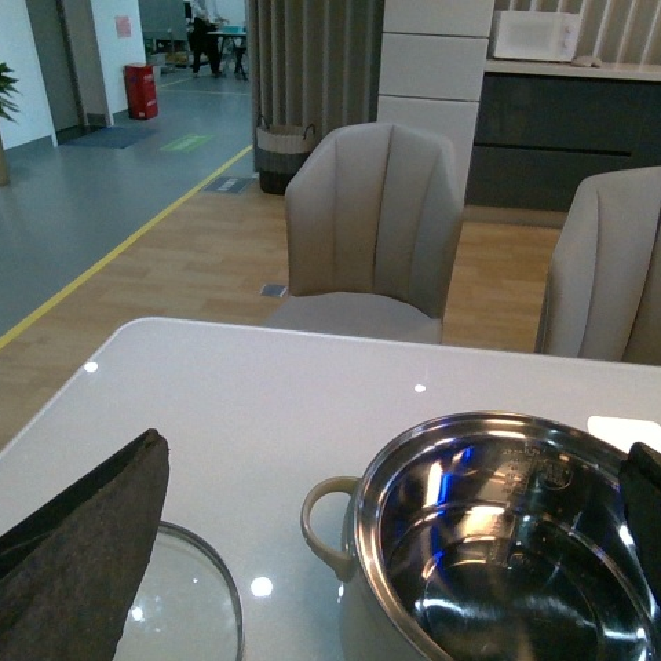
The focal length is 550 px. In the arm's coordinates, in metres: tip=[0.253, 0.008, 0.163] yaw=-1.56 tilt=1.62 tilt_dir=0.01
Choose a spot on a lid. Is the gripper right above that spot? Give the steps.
Lid: pixel (183, 606)
Going straight down, the gripper lands: below the image
Offset right in the image ≈ -0.126 m
Offset up in the image ≈ 0.216 m
Image right, in the arm's axes = (cos(yaw), sin(yaw)) = (cos(-1.56), sin(-1.56)) = (0.011, -1.000)
Image up, in the arm's axes = (-sin(yaw), cos(yaw)) = (1.000, 0.011)
Move = offset right * image right + offset up * image up = -0.126 * (0.011, -1.000) + 0.216 * (1.000, 0.011) = (0.215, 0.128) m
Goal = tip + move = (0.253, 0.008) + (0.215, 0.128) = (0.468, 0.136) m
Distance to move = sqrt(0.215^2 + 0.128^2) = 0.250 m
Lined up (within 0.02 m)? 0.250 >= 0.02, so no
